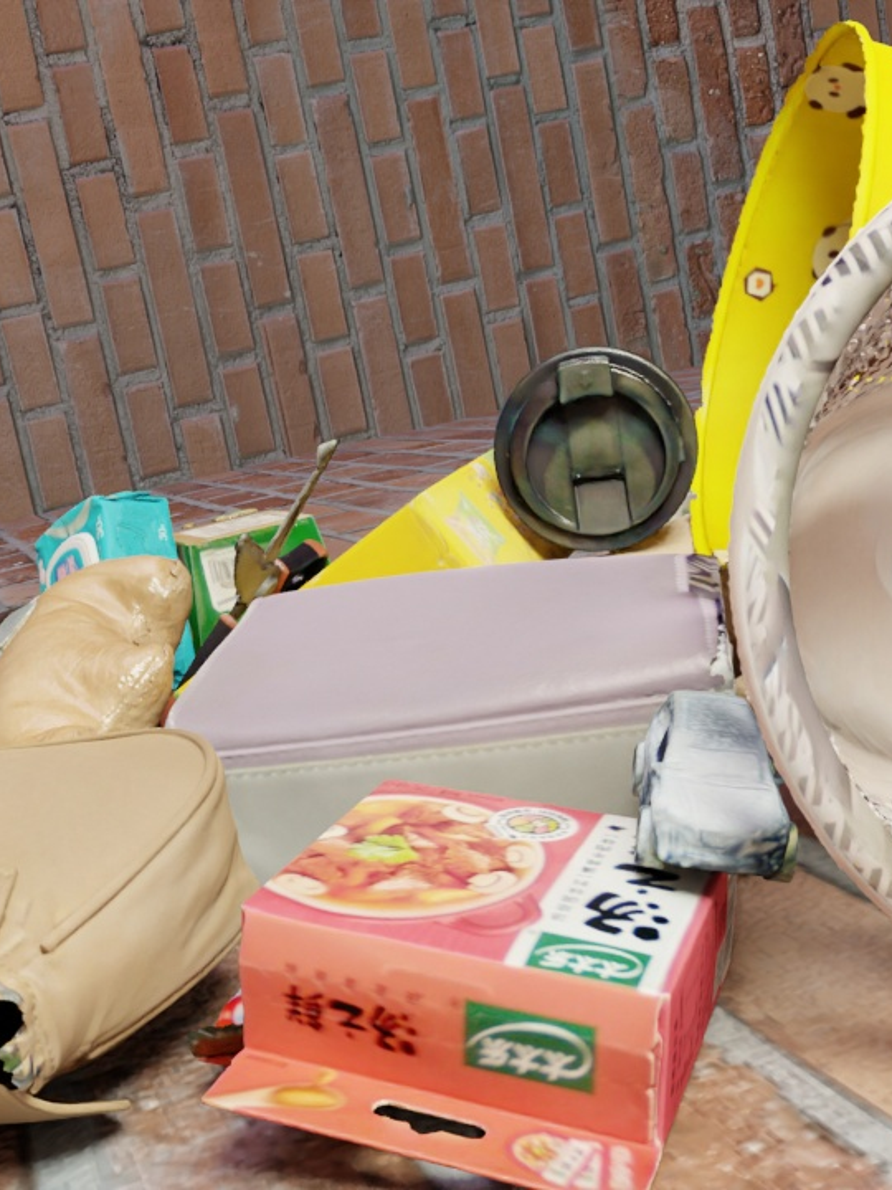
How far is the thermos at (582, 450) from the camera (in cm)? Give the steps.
Edge pixels: (594, 347), (594, 551)
True size across the view ≈ 9.8 cm
Size in pixels = 551 − 347 = 204 px
Focal length ≈ 1520 px
Distance from the camera = focal length × true size ÷ size in pixels = 1520 × 9.8 ÷ 204 = 73.0 cm
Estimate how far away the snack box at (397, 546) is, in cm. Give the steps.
Edge pixels: (187, 672), (544, 551)
True size across the view ≈ 18.7 cm
Size in pixels = √((544 − 187)² + (672 − 551)²) = 377 px
Distance from the camera = focal length × true size ÷ size in pixels = 1520 × 18.7 ÷ 377 = 75.4 cm
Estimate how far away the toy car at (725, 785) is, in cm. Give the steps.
Edge pixels: (714, 691), (714, 872)
True size across the view ≈ 5.1 cm
Size in pixels = 872 − 691 = 181 px
Distance from the camera = focal length × true size ÷ size in pixels = 1520 × 5.1 ÷ 181 = 42.8 cm
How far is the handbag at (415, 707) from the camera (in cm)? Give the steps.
Edge pixels: (166, 721), (725, 624)
True size across the view ≈ 21.3 cm
Size in pixels = √((725 − 166)² + (721 − 624)²) = 567 px
Distance from the camera = focal length × true size ÷ size in pixels = 1520 × 21.3 ÷ 567 = 57.1 cm
